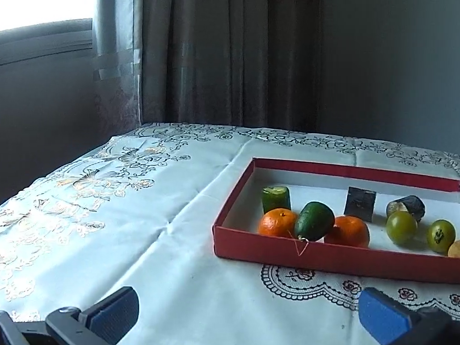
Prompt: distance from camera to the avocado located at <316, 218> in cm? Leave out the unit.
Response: 28.8

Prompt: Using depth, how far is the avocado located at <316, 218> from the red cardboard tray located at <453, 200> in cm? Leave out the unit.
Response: 26.4

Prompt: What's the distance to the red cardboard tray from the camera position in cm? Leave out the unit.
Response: 41.3

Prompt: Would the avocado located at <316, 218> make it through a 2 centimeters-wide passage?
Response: no

